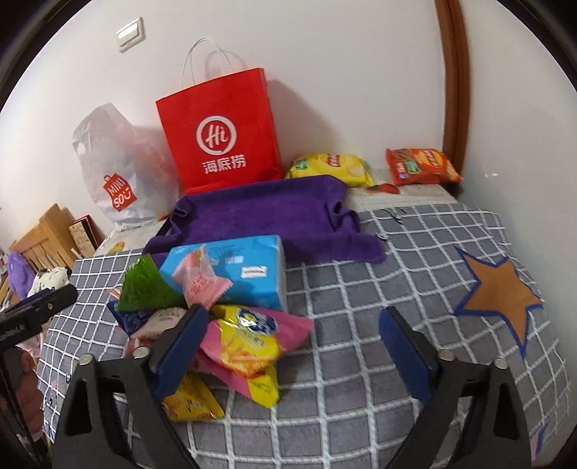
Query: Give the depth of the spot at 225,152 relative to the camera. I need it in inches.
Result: It's roughly 16.1 in from the lens.
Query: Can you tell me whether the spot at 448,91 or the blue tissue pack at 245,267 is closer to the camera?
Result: It looks like the blue tissue pack at 245,267 is nearer.
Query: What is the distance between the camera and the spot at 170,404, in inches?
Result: Maybe 5.2 in.
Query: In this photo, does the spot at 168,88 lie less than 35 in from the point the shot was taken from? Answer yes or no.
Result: yes
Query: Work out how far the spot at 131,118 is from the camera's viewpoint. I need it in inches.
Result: 16.1 in or so.
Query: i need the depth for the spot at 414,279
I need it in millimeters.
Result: It's 249 mm away.
